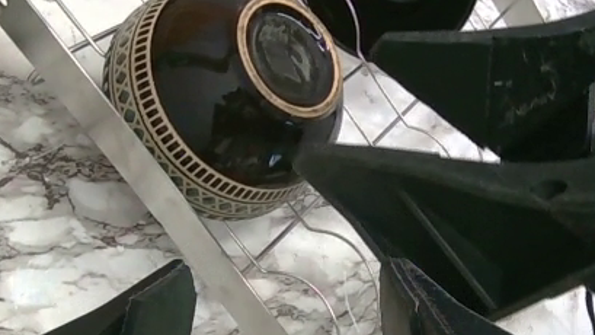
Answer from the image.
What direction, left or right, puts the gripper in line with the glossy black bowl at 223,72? The glossy black bowl at 223,72? left.
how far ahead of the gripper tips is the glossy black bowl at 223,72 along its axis 0.093 metres ahead.
